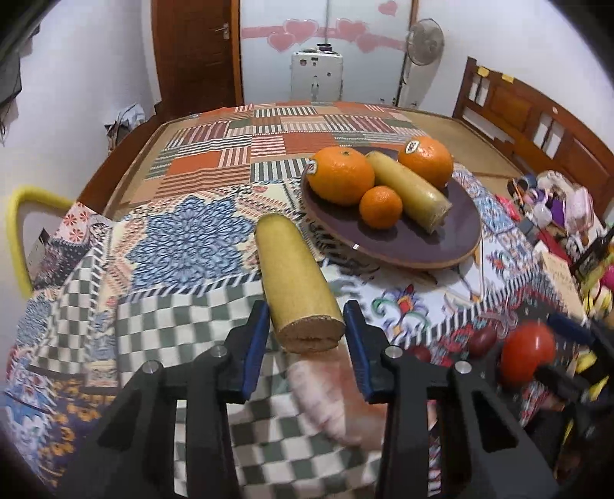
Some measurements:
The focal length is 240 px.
- If I push the dark purple plate at (406,245) from its left side, will it move away from the centre or toward the centre of the photo?
- Away from the centre.
- Between the dark purple plate at (406,245) and the image centre, which has the smaller pixel x-coordinate, the centre or the object?
- The centre.
